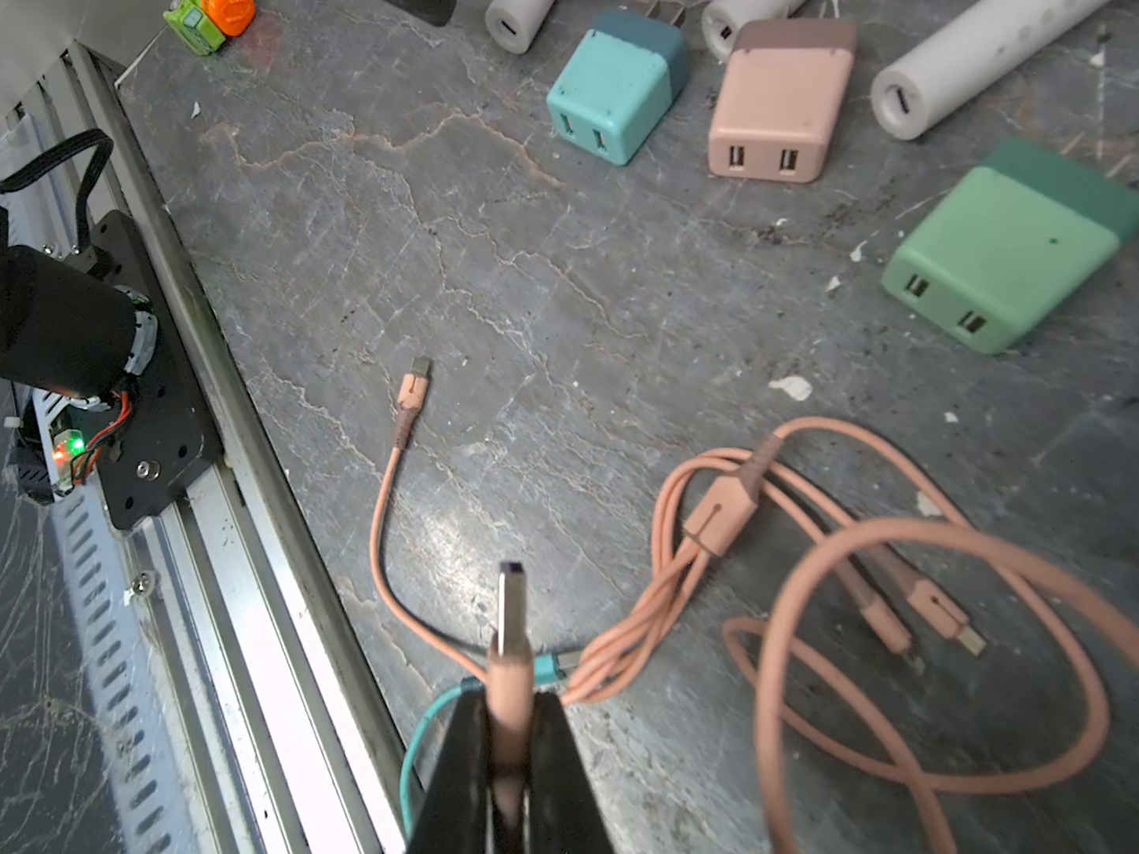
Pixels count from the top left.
**Question:** Seen from the camera, in which direction would pushing the teal charging adapter at 622,78 sideways never bring it nearer to the green charger block at 1031,223: left or right?
**Answer:** Left

**Question:** The arm sets a ruler down so it separates the teal charging adapter at 622,78 from the green charger block at 1031,223. Which side of the ruler is the teal charging adapter at 622,78 on in the image, left or right?
**Answer:** Left

**Question:** To approach the brown adapter at 790,63, should a gripper at the image's centre head right or left in the picture?
**Answer:** Right

